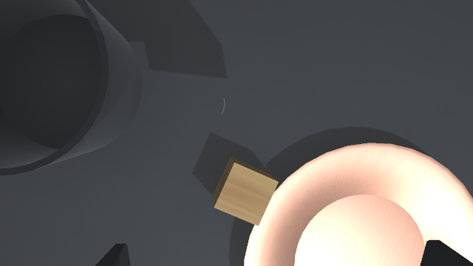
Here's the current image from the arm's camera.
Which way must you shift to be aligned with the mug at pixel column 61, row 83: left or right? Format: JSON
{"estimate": "left"}
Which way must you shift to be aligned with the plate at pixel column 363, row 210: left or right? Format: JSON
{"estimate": "right"}
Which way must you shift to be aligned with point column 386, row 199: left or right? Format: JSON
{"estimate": "right"}
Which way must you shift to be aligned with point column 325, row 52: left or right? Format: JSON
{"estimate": "right"}
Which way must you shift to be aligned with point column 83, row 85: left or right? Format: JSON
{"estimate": "left"}
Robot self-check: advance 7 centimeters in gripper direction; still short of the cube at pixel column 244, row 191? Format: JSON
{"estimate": true}
